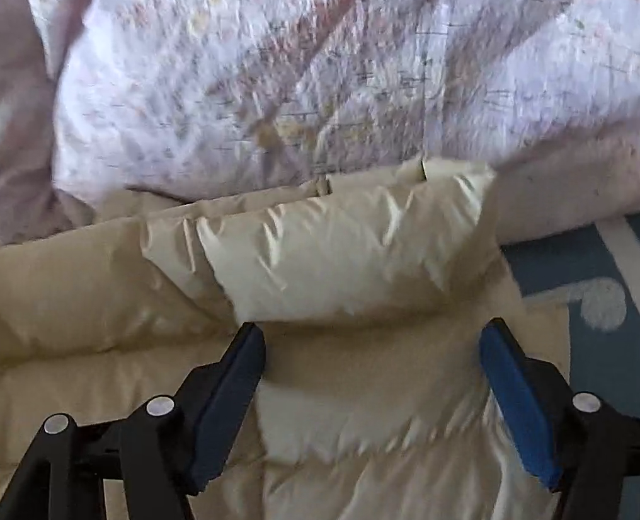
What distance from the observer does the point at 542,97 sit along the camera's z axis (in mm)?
134

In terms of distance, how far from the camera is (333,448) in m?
0.118

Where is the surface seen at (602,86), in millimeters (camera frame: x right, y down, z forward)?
(116, -71, 118)

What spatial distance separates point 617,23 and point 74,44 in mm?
282

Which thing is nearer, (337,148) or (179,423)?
(179,423)

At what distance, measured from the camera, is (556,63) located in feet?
0.403

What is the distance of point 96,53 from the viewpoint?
0.528 feet

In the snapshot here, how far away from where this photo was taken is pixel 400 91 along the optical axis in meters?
0.150

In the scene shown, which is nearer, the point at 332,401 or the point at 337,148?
the point at 332,401

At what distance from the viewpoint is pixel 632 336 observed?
0.155 meters

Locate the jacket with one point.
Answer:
(375,479)

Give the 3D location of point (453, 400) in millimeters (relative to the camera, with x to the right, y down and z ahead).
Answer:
(42, 47, 117)

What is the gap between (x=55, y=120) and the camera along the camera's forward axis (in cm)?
21.5

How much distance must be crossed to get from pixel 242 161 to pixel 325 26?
0.078m

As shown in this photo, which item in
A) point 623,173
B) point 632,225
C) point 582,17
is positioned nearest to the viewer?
point 582,17

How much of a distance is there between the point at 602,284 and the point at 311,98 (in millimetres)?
184

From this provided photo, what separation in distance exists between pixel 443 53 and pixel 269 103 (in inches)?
3.03

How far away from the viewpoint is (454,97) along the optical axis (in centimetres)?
15.0
